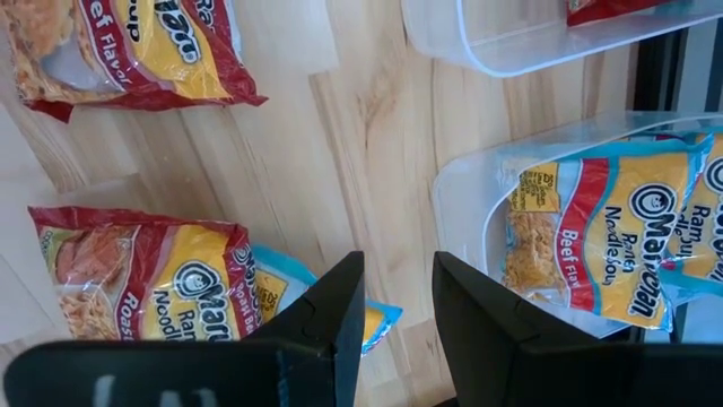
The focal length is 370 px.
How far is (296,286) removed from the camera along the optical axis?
24.3 centimetres

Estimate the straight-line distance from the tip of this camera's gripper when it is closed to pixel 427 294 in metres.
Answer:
0.21

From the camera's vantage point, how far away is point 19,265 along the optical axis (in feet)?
0.70

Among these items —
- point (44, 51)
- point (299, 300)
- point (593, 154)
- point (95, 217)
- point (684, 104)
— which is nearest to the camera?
point (299, 300)

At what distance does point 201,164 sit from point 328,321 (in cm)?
19.5

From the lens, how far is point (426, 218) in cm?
28.6

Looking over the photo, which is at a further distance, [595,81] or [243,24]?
[595,81]

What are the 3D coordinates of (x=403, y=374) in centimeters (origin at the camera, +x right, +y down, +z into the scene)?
(3.5, 15.6, 33.9)

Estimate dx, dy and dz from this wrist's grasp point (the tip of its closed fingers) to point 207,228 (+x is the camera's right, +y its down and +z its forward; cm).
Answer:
(-9.7, -0.7, 8.9)

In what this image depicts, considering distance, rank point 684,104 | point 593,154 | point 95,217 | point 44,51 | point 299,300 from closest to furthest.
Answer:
point 299,300 → point 44,51 → point 95,217 → point 593,154 → point 684,104

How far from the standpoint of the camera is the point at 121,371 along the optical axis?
0.04 meters

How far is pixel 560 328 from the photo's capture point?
2.48 inches

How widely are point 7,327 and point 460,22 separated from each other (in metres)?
0.30

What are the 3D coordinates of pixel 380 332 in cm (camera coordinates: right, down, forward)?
(0.9, 8.7, 25.2)

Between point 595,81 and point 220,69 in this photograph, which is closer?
point 220,69

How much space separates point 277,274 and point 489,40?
8.21 inches

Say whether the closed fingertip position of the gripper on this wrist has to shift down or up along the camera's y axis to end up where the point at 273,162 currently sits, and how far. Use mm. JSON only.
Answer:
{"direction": "up", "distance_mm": 48}

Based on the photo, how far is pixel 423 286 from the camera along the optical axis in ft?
1.01

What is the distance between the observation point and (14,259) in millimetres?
211

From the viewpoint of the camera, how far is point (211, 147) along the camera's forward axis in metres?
0.23

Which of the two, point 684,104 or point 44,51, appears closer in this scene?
point 44,51

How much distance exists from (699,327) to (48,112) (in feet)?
1.72

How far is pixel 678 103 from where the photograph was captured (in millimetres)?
279

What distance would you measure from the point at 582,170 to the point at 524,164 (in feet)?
0.12

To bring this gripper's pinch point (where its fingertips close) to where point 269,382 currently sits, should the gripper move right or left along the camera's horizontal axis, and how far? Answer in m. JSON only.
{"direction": "left", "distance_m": 0.020}

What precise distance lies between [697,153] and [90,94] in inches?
12.83

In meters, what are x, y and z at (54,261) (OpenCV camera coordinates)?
(-0.173, 0.030, 0.201)
